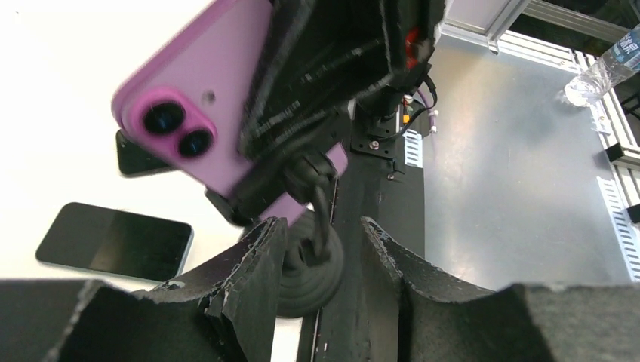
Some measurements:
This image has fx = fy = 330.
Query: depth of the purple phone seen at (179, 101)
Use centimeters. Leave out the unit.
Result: 11.4
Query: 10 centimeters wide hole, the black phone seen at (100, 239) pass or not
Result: yes
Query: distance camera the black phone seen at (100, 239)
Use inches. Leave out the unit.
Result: 13.9
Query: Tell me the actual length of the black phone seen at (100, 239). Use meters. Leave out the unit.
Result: 0.146
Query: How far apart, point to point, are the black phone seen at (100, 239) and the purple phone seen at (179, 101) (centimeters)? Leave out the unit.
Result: 32.0
